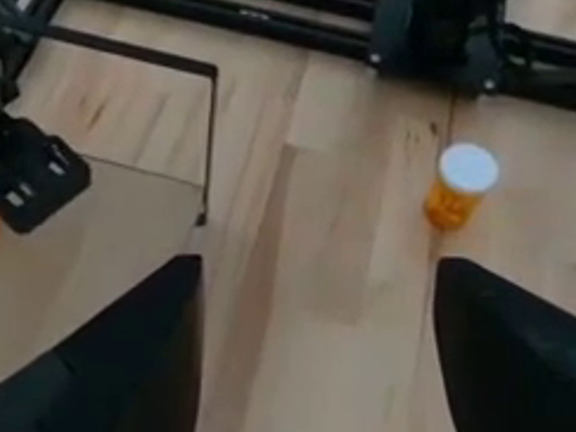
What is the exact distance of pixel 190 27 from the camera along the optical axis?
72.9 cm

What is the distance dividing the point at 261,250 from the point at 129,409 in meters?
0.547

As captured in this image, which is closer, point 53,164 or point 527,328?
point 527,328

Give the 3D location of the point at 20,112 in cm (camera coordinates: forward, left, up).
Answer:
(65.6, 23.3, 9.0)

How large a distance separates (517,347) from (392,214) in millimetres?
566

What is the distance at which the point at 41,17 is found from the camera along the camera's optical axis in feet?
2.302

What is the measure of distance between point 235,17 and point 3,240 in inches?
12.45

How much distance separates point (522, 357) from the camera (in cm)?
8.1

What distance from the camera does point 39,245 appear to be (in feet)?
1.788

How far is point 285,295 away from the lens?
596 mm

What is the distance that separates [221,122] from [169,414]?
0.604 metres

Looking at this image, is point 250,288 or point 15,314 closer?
point 15,314

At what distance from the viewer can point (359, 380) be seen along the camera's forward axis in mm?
567

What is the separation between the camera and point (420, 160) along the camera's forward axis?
0.677 meters

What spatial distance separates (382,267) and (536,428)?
21.27 inches

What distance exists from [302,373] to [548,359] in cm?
50.0

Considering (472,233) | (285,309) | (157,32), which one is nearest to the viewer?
(285,309)

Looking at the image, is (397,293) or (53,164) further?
(397,293)

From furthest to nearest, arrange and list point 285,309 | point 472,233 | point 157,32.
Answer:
point 157,32
point 472,233
point 285,309

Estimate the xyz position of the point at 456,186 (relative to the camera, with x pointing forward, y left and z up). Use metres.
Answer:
(0.590, -0.127, 0.023)

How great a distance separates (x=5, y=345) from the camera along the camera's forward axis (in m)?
0.505

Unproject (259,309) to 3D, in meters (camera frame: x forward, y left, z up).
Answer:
(0.588, 0.022, -0.070)

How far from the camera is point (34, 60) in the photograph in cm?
68.7
